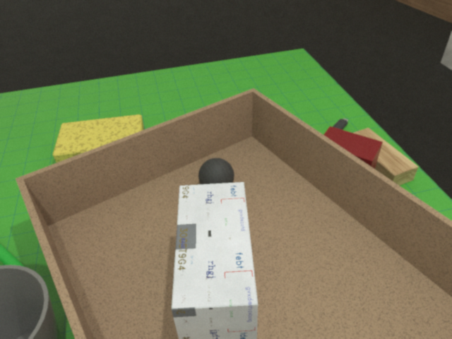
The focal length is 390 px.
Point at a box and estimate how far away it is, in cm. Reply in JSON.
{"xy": [214, 265], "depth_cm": 30.1}
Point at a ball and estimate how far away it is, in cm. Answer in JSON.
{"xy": [216, 171], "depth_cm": 43.8}
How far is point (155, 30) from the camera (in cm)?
319.4
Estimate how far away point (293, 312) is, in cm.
34.9
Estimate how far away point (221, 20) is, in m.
3.29
